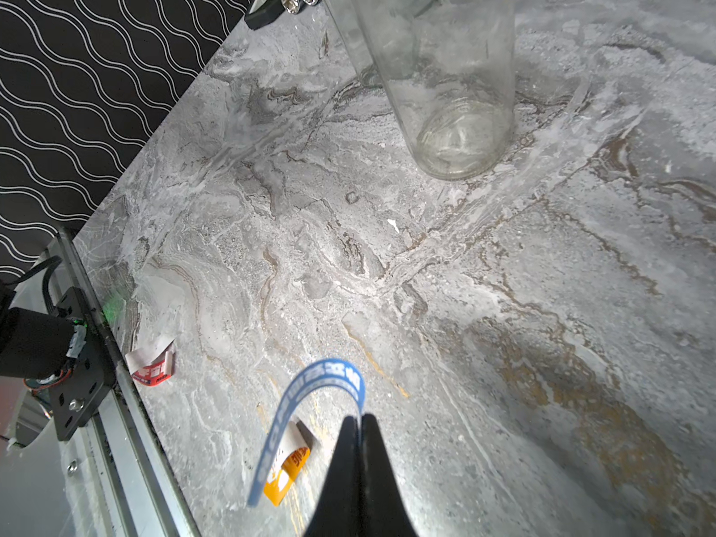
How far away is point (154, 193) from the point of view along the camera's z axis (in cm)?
43.2

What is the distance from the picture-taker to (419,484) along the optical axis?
0.528 ft

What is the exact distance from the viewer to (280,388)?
0.220m

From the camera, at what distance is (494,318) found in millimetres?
175

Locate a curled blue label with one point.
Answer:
(324,368)

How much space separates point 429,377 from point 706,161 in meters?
0.185

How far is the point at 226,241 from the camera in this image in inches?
12.44

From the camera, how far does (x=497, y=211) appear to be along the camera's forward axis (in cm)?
19.9

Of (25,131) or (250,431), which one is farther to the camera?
(25,131)

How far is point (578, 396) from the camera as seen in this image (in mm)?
146

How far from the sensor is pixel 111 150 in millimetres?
547

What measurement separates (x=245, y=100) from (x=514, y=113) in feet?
1.169

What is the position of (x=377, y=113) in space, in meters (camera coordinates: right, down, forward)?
(0.019, -0.140, 0.288)

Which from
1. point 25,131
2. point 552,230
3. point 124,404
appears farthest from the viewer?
point 25,131

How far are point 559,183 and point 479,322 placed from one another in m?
0.098

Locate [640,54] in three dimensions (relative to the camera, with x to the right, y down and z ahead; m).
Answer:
(0.189, -0.133, 0.196)

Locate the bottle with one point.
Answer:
(451, 92)

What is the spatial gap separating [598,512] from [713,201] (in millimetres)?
152
